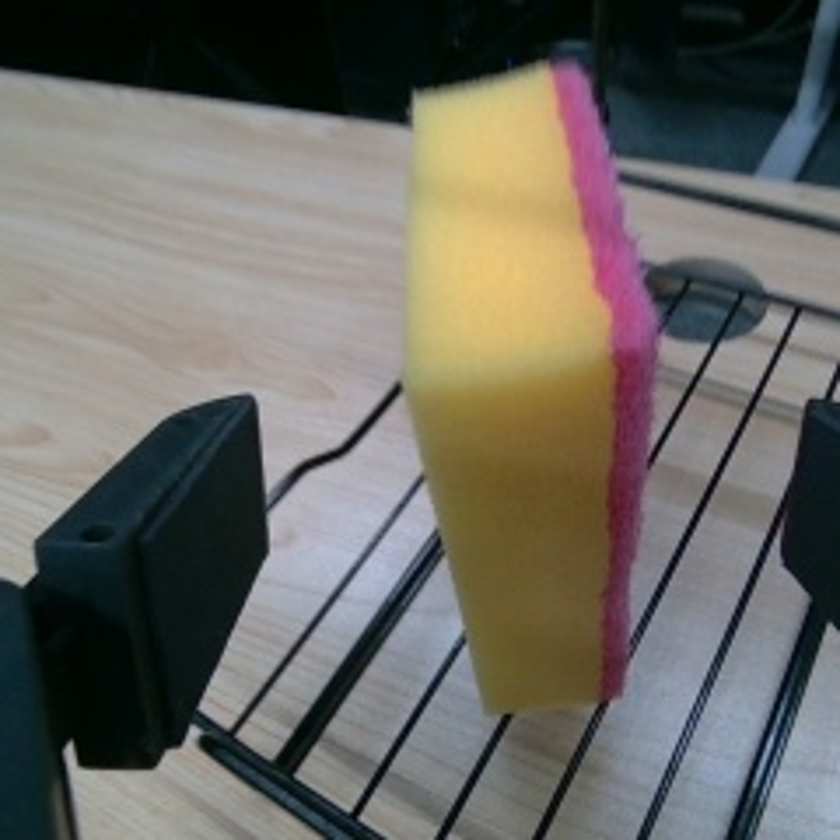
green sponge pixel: not in the image
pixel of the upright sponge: 519,383
